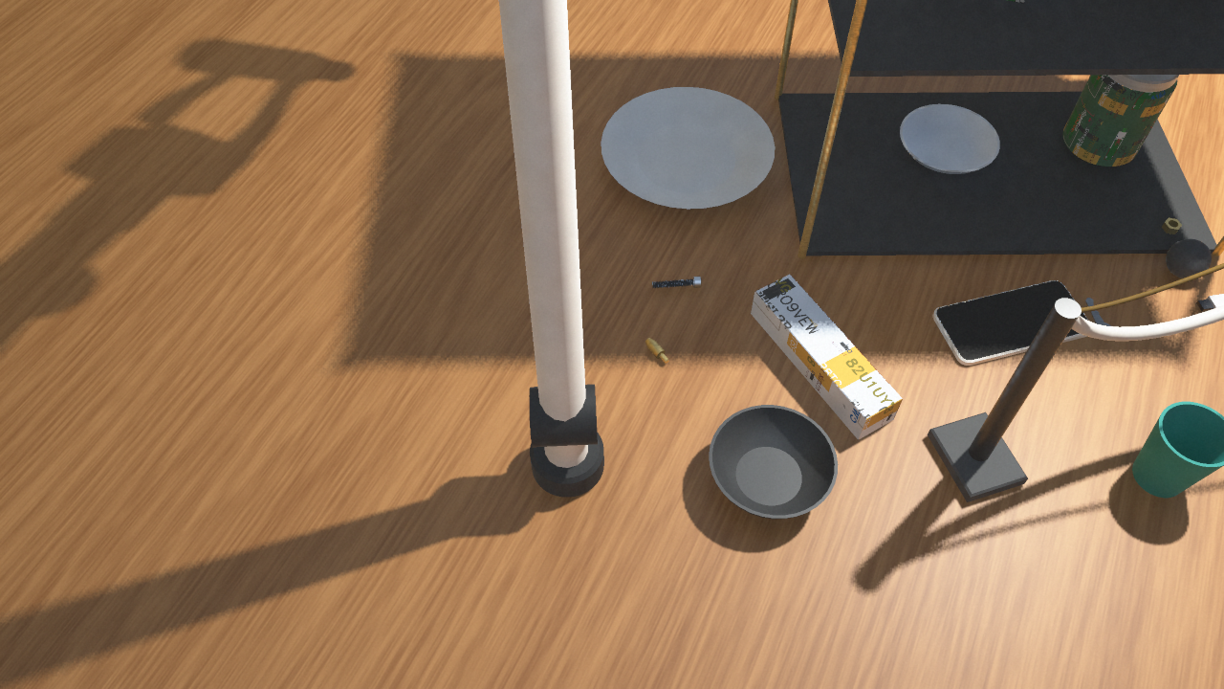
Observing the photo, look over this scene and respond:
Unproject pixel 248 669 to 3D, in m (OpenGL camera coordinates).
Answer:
(-0.308, -0.274, -0.833)

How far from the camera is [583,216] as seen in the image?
1.127 m

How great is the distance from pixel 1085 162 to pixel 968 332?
0.314 m

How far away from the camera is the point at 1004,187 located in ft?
3.746

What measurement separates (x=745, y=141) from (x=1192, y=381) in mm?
544

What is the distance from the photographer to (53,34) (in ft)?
4.331

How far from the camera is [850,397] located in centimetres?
93.8

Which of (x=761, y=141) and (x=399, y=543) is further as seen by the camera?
(x=761, y=141)

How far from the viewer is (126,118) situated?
48.25 inches

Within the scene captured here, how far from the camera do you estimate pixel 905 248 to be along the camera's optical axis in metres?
1.089

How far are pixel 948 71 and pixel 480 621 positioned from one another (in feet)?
2.099

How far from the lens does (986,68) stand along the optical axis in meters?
0.884

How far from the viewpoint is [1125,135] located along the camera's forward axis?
1.112 m

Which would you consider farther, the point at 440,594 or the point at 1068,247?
the point at 1068,247

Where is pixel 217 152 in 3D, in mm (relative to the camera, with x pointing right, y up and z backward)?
(-476, 232, -1190)

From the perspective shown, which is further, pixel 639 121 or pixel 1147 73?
pixel 639 121

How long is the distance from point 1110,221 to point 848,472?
0.459 m
